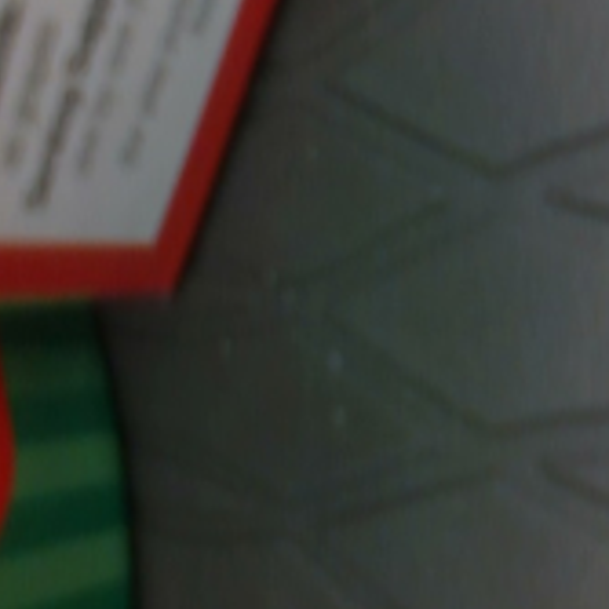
Q: Say whether the dark grey ribbed shelf mat @ (x=475, y=340) is located less than 3.1 centimeters from the camera that shot this. (yes/no)
A: No
Q: please estimate depth for the red-bordered box @ (x=89, y=85)
(Unit: cm)
A: Approximately 5.3 centimeters
Q: What's the z-distance of the spot at pixel (x=216, y=337) from the camera? (Unit: cm)
A: Approximately 6.5 centimeters
Q: Looking at this photo, what's the depth of the spot at pixel (x=111, y=304)? (Unit: cm)
A: Approximately 7.2 centimeters
